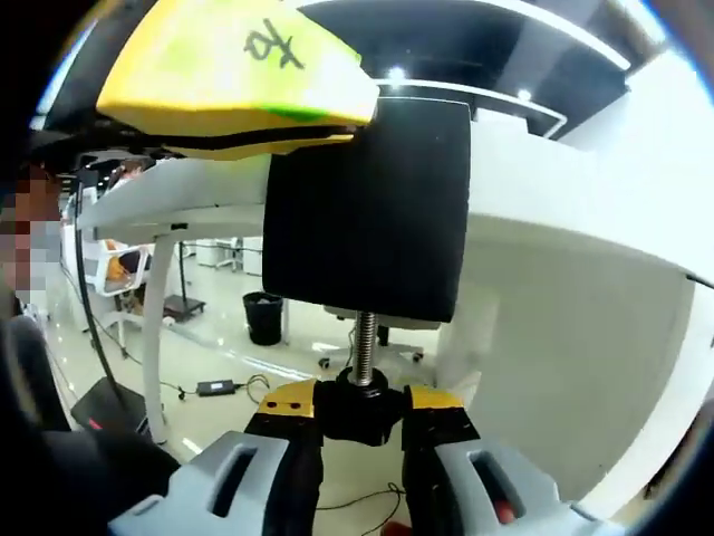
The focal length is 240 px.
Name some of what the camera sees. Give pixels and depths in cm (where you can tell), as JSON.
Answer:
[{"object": "black fixture", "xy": [368, 206], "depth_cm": 5.1}, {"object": "threaded screw", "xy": [365, 342], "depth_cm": 8.5}, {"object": "desk", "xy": [579, 289]}, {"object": "bin", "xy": [264, 317], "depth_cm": 129.9}]

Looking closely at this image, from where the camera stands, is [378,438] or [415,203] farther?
[378,438]

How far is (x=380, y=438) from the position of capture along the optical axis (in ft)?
0.266

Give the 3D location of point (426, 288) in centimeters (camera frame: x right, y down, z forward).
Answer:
(1.4, 0.5, 5.2)

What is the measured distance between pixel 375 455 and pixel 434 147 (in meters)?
0.891

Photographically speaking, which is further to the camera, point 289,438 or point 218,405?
point 218,405

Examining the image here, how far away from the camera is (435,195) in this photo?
0.160 feet

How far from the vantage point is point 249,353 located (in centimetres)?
118.4

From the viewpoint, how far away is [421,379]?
42.90 inches

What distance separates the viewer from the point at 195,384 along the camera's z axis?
78.3cm

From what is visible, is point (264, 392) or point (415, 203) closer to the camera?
point (415, 203)

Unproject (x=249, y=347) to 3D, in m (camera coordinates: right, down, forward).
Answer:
(-0.715, 0.485, 1.243)

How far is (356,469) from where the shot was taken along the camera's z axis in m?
0.559

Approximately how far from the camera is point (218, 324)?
1.441 meters

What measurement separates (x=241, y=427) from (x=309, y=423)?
3.018ft

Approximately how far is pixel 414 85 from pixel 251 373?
130.85 inches

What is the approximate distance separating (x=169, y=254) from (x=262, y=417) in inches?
23.06

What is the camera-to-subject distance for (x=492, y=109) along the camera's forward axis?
7.842 ft
